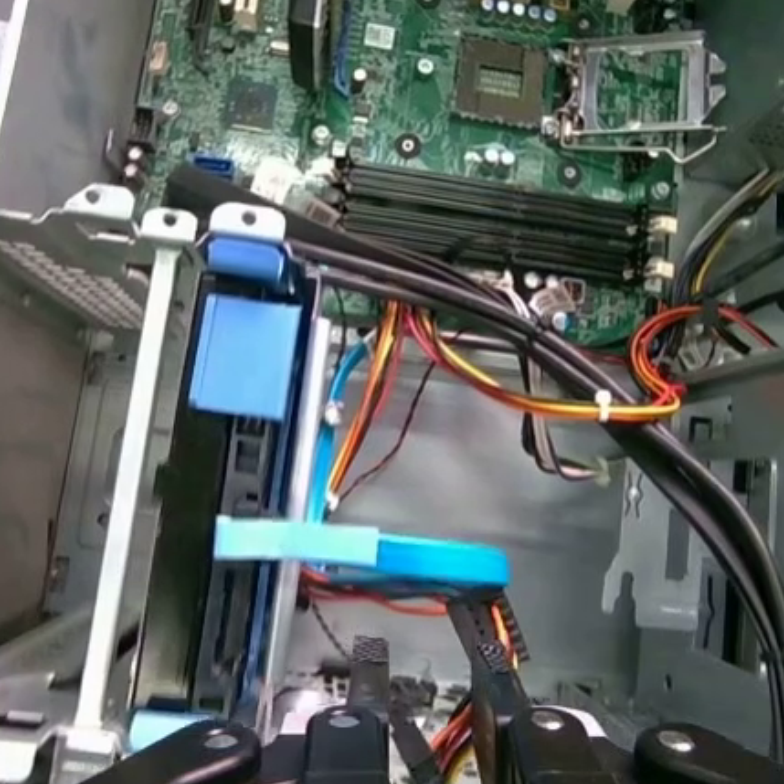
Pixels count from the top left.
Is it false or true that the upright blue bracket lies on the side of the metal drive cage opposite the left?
True.

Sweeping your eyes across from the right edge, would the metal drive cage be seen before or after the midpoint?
After.

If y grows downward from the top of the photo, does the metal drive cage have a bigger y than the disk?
Yes.

